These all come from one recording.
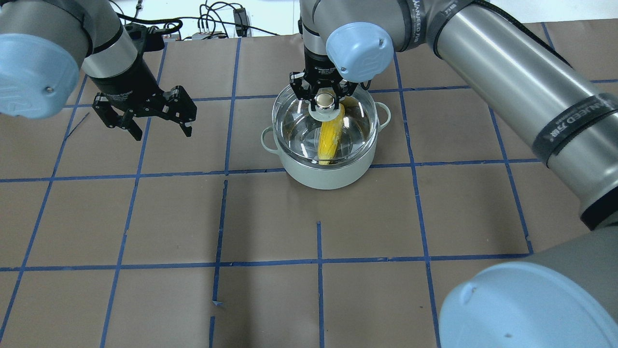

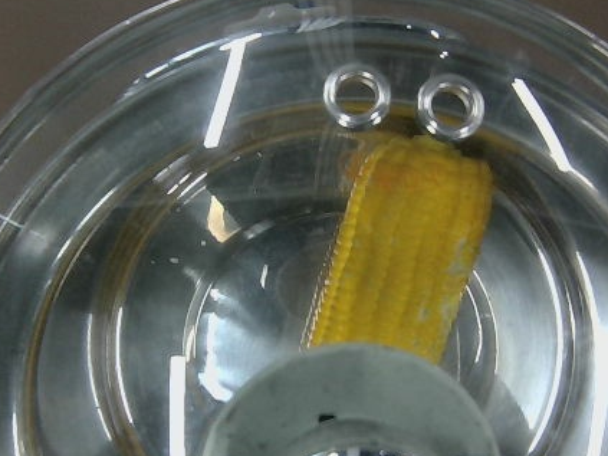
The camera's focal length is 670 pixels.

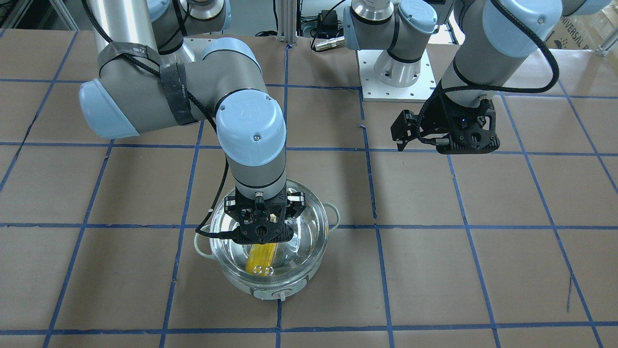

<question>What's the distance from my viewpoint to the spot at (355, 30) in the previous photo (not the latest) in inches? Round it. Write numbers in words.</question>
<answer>Eight inches.</answer>
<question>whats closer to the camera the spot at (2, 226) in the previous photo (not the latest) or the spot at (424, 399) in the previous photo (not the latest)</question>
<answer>The spot at (424, 399) in the previous photo (not the latest).</answer>
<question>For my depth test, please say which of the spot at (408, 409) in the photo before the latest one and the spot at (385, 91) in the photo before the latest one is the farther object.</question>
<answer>The spot at (385, 91) in the photo before the latest one.</answer>
